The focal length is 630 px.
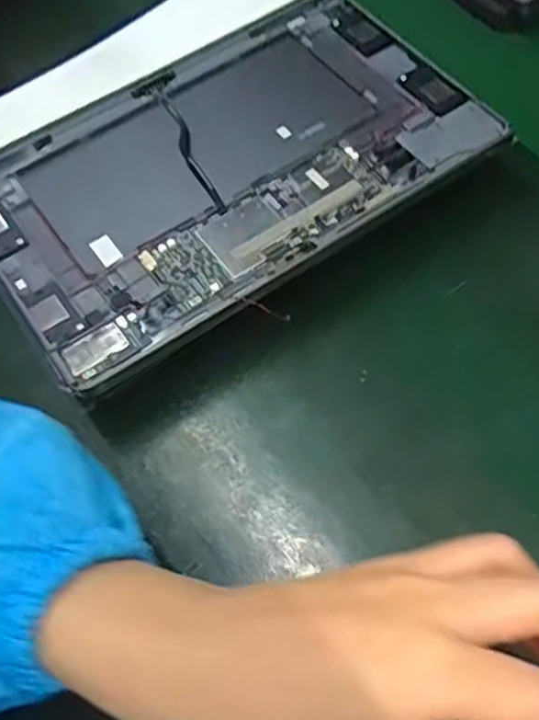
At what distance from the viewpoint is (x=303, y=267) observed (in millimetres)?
327

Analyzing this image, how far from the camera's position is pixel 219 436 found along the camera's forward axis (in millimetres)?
307

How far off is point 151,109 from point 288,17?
10.7 centimetres

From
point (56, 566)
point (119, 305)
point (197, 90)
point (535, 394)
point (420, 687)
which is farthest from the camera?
point (197, 90)

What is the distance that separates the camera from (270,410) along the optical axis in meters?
0.311

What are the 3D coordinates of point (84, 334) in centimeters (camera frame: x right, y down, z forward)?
(-8.4, -0.7, 32.7)

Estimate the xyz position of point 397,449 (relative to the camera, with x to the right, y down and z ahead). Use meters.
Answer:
(0.059, 0.042, 0.287)

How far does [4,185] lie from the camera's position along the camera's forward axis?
0.403m

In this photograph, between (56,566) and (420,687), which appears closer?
(420,687)

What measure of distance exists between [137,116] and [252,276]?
5.76 inches

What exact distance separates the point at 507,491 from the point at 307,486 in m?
0.091

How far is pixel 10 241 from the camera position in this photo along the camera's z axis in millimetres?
375

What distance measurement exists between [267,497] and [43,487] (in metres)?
0.099

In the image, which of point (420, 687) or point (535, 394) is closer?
point (420, 687)

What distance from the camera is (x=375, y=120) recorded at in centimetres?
38.0

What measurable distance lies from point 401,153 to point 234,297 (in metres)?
0.121

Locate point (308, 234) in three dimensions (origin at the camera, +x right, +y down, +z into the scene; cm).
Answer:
(2.2, -5.7, 33.9)

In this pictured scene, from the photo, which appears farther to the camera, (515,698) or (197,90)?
(197,90)

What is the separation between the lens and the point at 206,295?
0.328 meters

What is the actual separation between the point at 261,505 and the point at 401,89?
0.817ft

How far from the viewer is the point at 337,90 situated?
15.89 inches

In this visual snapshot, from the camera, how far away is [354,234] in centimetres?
33.4

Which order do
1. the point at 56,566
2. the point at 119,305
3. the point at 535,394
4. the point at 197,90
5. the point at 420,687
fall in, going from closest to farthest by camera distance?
1. the point at 420,687
2. the point at 56,566
3. the point at 535,394
4. the point at 119,305
5. the point at 197,90
